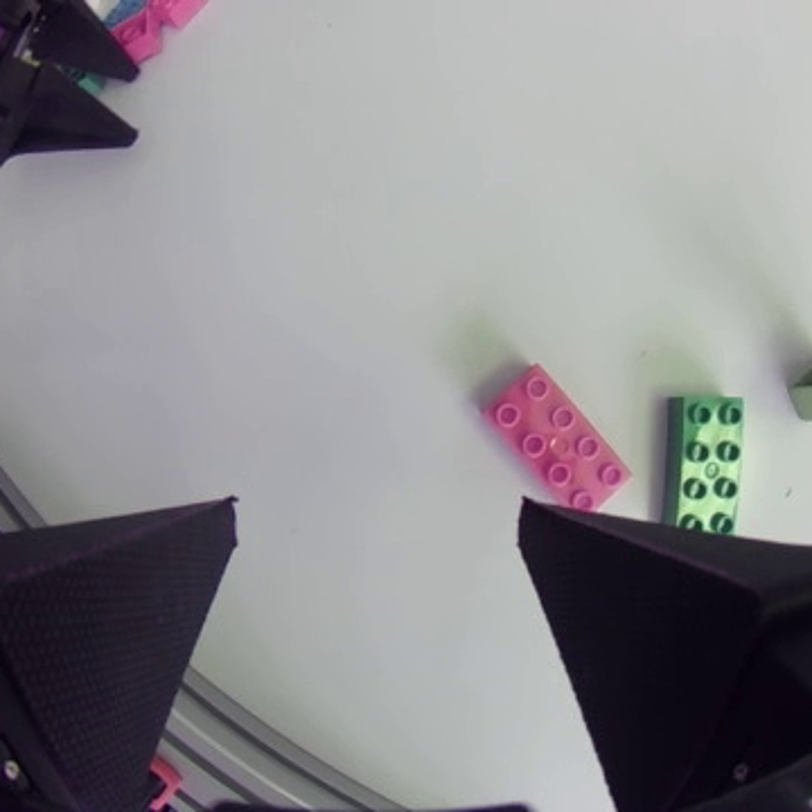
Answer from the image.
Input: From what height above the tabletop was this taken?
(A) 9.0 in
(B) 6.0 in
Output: A
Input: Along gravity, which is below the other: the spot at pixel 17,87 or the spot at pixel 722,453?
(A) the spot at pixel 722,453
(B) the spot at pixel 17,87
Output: A
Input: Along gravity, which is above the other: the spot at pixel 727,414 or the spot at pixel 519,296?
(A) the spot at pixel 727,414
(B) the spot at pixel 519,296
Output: A
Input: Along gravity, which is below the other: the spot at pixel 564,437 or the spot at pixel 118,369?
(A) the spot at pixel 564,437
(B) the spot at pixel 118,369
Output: B
